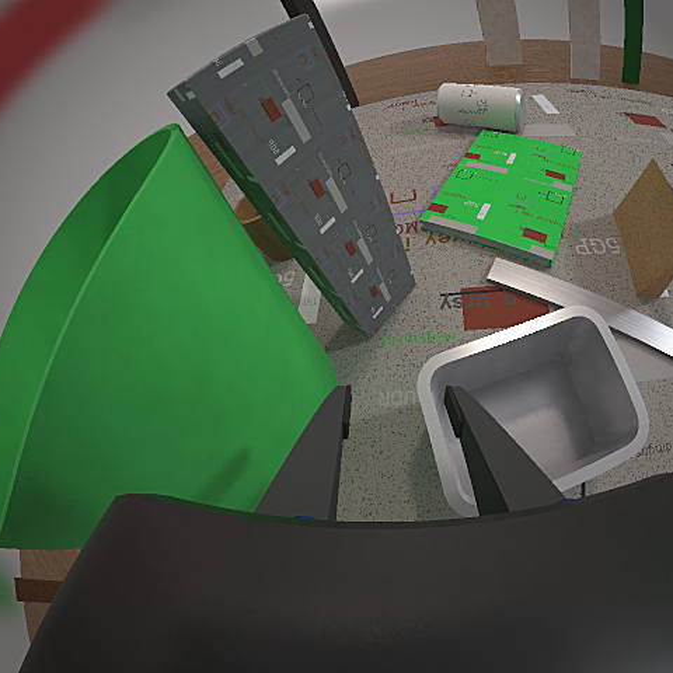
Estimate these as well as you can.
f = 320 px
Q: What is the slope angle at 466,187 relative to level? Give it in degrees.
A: 0 degrees
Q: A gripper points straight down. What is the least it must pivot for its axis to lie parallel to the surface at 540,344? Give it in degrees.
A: 0 degrees
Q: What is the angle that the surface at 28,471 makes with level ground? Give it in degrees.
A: 84 degrees
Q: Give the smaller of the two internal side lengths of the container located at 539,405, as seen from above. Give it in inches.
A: 3.1 inches
